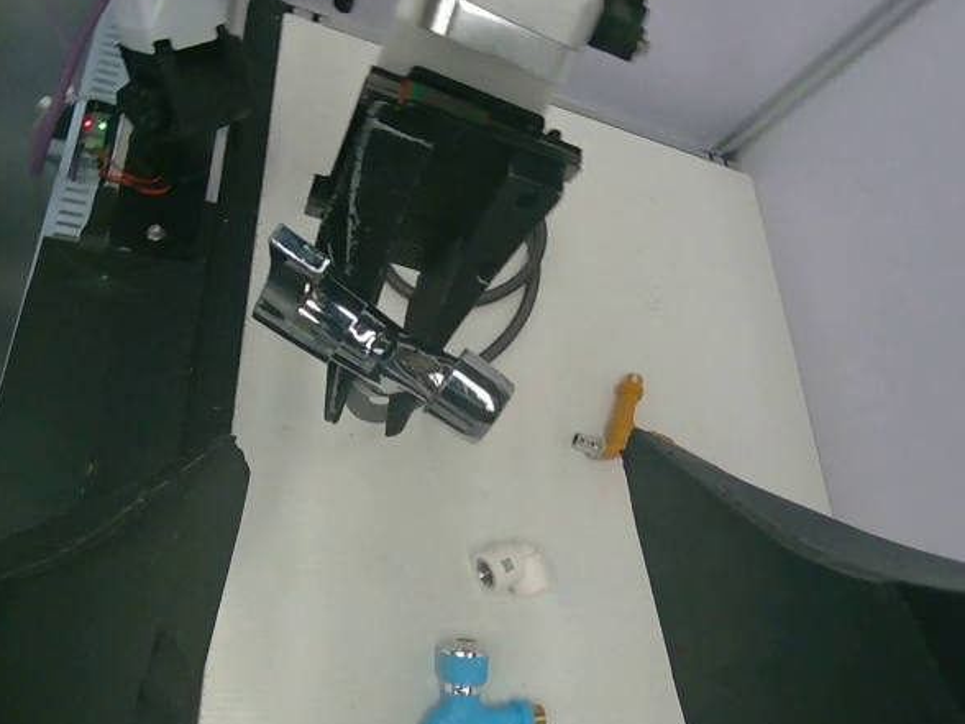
(1) After a quarter turn clockwise of the image, which of the blue faucet or the white elbow fitting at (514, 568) lies closer to the right edge?
Solution: The white elbow fitting.
(2) Discarding the one that sits higher in the picture, which of the white elbow fitting or the blue faucet is kept?
Solution: The blue faucet.
(3) If the wrist camera were remounted upside down, on which side of the gripper would the white elbow fitting show up in its photos, left or right?
Solution: Left.
